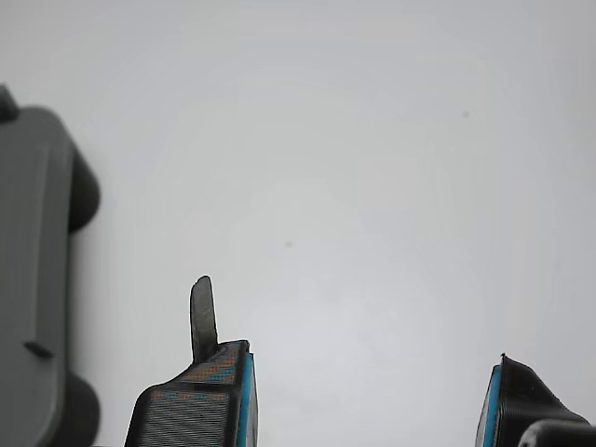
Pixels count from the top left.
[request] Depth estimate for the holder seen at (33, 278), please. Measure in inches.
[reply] 9.2
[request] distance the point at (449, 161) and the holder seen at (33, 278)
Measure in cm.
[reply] 21.4
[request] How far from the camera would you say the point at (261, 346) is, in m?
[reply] 0.292
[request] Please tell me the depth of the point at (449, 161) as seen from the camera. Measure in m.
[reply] 0.329
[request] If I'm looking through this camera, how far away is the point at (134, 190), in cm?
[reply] 33.2
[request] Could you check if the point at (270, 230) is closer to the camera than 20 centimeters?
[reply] no
